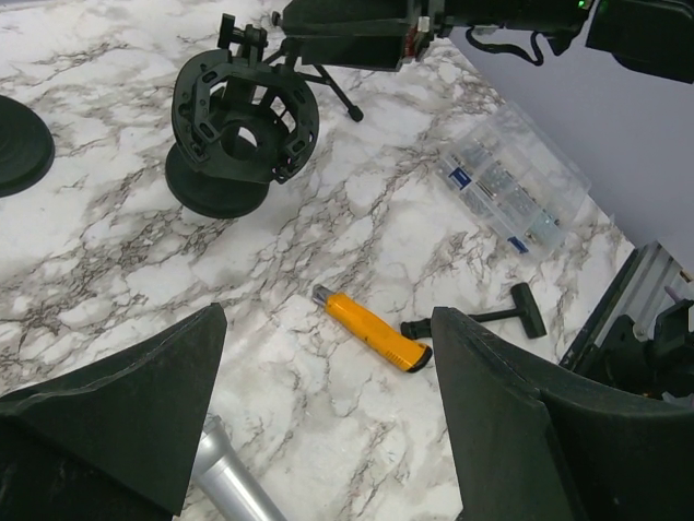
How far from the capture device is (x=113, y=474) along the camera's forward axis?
7.6 cm

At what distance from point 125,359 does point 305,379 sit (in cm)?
33.4

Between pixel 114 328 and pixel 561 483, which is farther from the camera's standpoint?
pixel 114 328

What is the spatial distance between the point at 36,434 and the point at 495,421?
0.268ft

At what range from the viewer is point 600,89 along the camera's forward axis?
0.682 meters

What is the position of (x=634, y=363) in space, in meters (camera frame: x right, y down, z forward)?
(0.362, 0.129, 0.530)

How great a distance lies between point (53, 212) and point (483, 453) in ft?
1.409

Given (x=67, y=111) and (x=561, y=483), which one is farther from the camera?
(x=67, y=111)

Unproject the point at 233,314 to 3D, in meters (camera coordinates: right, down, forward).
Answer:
(-0.110, 0.052, 0.415)

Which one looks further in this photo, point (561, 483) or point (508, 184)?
point (508, 184)

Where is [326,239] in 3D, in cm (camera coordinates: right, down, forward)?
(-2.4, -2.4, 49.2)

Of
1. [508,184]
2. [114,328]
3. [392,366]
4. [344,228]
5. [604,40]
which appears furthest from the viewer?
[508,184]

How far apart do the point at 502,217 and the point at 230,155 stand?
0.383 metres

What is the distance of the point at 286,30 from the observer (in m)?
0.268

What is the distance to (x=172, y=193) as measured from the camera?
443mm

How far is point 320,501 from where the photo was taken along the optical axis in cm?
37.5

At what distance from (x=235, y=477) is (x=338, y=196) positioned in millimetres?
326

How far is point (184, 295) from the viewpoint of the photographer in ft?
1.329

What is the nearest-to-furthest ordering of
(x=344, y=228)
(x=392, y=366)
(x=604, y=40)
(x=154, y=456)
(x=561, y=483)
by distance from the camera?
(x=561, y=483) < (x=154, y=456) < (x=604, y=40) < (x=392, y=366) < (x=344, y=228)

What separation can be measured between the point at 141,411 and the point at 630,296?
75.9 centimetres

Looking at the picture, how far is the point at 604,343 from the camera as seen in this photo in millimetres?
597

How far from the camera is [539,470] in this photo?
7.1cm

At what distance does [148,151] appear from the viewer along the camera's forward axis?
45.3 centimetres
